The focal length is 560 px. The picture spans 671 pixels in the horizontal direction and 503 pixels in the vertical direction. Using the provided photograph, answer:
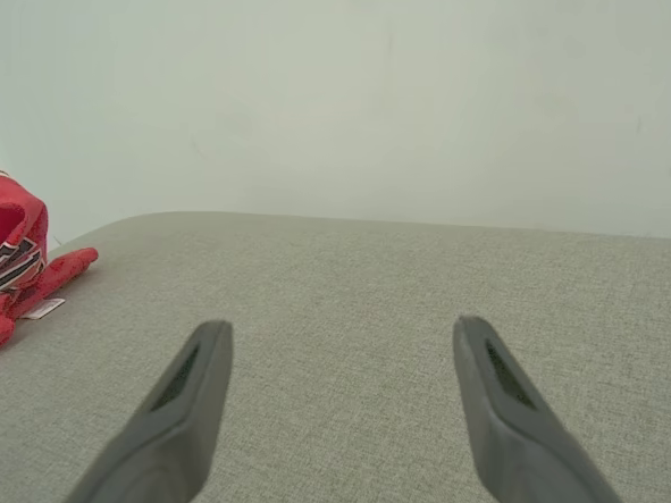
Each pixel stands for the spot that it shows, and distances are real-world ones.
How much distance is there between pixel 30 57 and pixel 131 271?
0.63m

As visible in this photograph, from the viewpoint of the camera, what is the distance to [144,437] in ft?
0.26

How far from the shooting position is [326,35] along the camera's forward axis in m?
0.63

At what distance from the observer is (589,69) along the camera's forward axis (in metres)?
0.50

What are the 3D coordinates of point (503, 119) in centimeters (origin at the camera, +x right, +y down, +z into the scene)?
(16.6, -12.9, 56.0)

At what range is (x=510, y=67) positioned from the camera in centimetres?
53.9

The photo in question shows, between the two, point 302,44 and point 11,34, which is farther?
point 11,34

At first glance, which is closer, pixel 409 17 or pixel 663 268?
pixel 663 268

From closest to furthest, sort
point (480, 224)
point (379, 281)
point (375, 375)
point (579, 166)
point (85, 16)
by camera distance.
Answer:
point (375, 375)
point (379, 281)
point (579, 166)
point (480, 224)
point (85, 16)

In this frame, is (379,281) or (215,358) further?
(379,281)

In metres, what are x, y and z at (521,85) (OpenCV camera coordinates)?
(0.177, -0.156, 0.540)

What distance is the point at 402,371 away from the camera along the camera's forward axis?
0.890ft

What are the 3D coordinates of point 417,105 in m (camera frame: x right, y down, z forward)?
(0.086, -0.153, 0.604)

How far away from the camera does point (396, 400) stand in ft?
0.83

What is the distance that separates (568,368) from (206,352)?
0.20 metres

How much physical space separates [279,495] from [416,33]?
48.7cm

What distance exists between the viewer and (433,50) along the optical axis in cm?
57.3

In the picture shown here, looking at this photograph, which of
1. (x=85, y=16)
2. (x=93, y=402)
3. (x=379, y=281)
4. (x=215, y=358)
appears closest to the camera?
(x=215, y=358)

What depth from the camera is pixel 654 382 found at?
232mm

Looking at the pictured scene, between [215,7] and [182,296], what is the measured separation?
1.421 feet

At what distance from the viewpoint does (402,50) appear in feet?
1.94

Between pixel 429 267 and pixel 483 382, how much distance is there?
0.931 feet

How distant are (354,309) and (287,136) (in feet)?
1.39
